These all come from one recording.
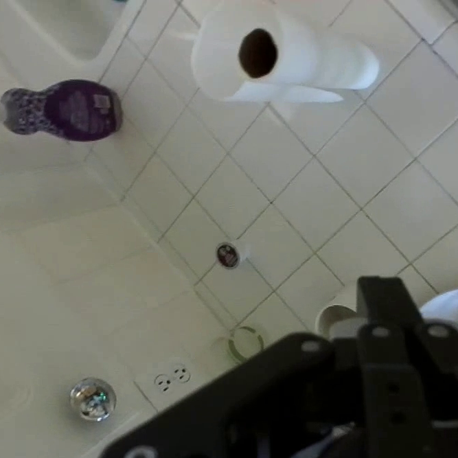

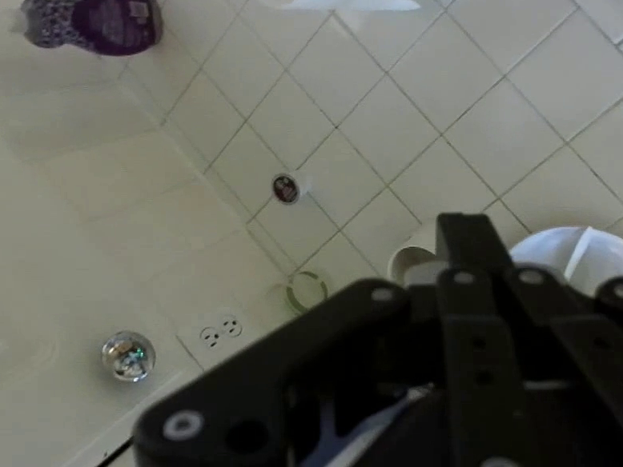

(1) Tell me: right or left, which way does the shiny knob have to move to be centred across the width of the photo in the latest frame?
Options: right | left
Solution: right
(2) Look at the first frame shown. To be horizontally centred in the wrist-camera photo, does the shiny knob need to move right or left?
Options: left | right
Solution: right
